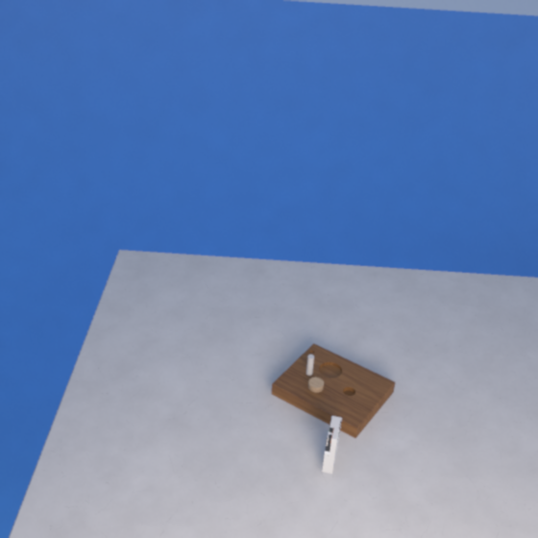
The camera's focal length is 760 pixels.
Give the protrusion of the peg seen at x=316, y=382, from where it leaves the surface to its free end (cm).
0.9

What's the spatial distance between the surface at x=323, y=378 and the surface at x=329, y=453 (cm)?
16.3

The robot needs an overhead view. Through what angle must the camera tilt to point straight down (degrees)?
55

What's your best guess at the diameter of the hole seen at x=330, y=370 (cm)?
3.6

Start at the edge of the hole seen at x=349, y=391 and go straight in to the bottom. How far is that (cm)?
0.7

